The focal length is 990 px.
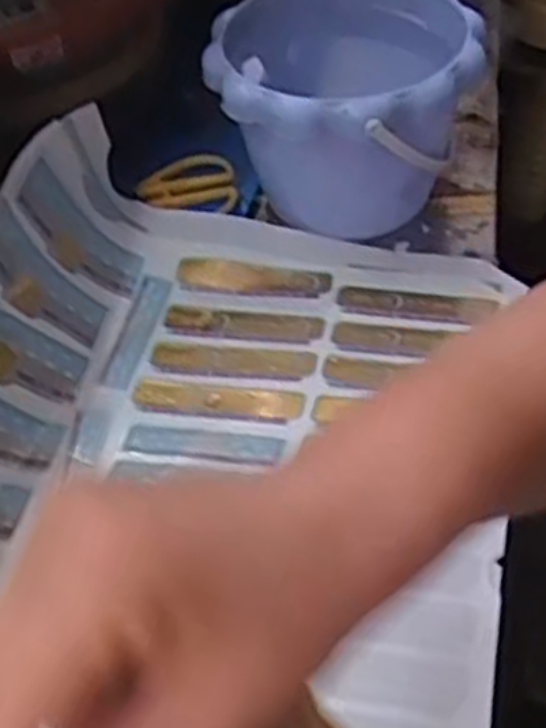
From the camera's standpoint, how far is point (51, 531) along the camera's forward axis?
0.220 m

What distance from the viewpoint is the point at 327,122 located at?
51.8cm

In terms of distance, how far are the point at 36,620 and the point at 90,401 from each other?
338mm

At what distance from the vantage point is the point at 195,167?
0.656 meters

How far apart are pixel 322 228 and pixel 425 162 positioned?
0.283 ft

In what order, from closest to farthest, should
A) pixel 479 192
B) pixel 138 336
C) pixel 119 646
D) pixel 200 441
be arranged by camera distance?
pixel 119 646 < pixel 200 441 < pixel 138 336 < pixel 479 192

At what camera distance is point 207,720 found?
22.7cm

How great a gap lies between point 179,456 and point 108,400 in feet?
0.197

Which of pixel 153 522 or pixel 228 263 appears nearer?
pixel 153 522

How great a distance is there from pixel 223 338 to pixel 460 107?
253mm

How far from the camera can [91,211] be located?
23.28 inches

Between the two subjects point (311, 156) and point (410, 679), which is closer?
point (410, 679)

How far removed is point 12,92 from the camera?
0.564 metres

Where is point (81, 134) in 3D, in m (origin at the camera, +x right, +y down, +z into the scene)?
(-0.107, -0.128, 0.567)

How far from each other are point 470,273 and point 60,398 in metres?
0.248

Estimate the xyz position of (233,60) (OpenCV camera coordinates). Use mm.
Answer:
(-22, -169, 564)

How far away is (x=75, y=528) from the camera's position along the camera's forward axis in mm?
216

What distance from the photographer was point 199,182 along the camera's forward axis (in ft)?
2.110

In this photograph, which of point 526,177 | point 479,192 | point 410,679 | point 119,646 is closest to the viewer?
point 119,646

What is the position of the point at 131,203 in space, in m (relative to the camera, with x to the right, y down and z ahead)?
(-0.086, -0.097, 0.617)

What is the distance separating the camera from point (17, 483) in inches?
20.08

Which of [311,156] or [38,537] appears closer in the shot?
[38,537]

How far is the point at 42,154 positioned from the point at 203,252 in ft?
0.362
